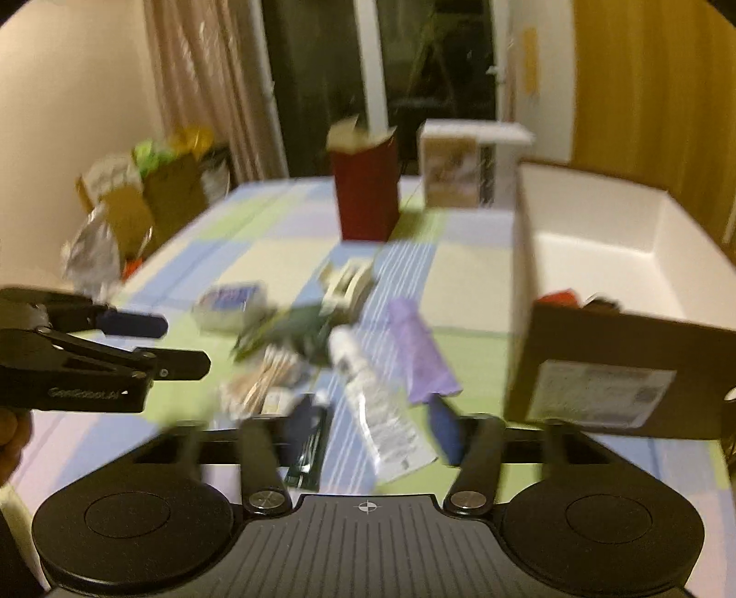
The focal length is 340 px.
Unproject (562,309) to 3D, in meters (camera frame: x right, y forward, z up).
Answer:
(0.104, 0.163, 0.005)

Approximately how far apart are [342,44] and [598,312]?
6.019ft

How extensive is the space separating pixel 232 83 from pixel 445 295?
1.581 metres

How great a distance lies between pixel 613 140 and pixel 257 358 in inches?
29.29

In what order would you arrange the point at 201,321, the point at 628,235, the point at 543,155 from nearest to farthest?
the point at 201,321
the point at 628,235
the point at 543,155

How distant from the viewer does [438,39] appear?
129.0 centimetres

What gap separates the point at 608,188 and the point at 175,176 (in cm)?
138.3

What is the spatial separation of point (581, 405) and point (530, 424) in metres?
0.044

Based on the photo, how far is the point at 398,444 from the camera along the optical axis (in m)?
0.238

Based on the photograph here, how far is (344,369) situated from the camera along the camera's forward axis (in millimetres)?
283

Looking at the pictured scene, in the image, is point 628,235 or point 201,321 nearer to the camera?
point 201,321

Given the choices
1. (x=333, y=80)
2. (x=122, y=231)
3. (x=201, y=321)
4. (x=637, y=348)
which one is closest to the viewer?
(x=637, y=348)

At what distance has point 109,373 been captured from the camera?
0.117 m

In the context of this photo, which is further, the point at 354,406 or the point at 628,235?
the point at 628,235

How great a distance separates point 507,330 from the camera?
328mm

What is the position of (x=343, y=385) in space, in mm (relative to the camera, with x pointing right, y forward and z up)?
(-21, 298, -58)

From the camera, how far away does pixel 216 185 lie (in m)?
1.410

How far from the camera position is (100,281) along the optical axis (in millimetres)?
963

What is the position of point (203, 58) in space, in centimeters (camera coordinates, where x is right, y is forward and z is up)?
(-81.4, 118.9, 129.1)

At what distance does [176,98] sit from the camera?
1397 mm

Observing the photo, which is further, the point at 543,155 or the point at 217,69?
the point at 217,69

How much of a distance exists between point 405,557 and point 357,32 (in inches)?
74.69

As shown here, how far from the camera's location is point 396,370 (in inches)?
12.03
